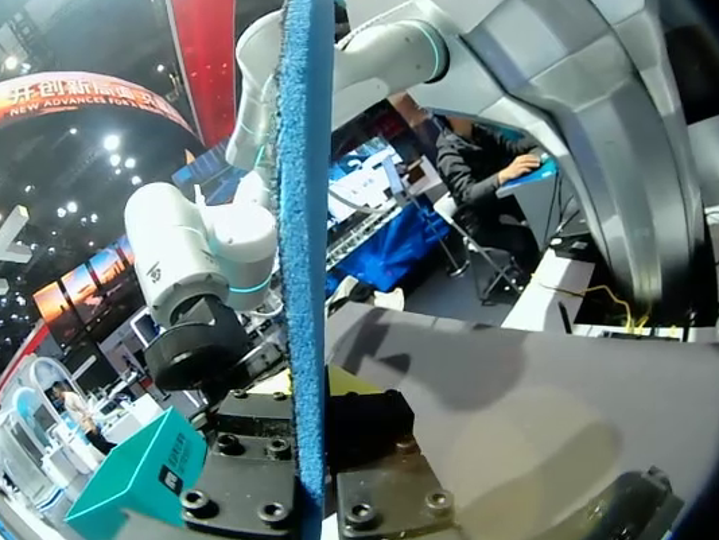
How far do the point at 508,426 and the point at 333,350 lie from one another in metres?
0.529

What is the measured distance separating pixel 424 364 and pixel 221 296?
12.78 inches

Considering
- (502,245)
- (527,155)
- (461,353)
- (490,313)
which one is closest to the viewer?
(461,353)

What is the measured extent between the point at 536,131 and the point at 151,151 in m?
5.779

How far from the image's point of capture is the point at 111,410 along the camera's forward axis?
3.124 meters

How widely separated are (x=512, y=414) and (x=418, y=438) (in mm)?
121

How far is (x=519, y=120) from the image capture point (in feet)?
1.320

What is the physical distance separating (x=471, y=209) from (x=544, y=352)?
113.9 centimetres

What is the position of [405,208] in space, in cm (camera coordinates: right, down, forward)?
(45.6, -59.5, 269.9)

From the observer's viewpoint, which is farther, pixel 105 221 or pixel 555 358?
pixel 105 221

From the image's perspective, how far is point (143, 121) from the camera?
3.306 m

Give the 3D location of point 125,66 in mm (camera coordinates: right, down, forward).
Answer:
(-3300, -2994, 2247)

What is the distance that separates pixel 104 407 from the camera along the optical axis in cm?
302.7

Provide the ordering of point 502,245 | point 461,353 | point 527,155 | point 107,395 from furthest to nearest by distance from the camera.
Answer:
point 107,395 → point 502,245 → point 527,155 → point 461,353

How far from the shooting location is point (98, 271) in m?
4.044

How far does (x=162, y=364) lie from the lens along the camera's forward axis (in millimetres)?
162

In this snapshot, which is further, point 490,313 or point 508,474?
point 490,313

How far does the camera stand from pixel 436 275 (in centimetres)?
277.3

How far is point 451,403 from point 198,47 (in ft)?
16.283

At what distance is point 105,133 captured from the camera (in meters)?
2.827

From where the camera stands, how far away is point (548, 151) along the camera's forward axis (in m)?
0.454

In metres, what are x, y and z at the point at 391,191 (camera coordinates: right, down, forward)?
(0.308, -0.736, 2.630)

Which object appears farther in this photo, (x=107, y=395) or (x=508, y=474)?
(x=107, y=395)
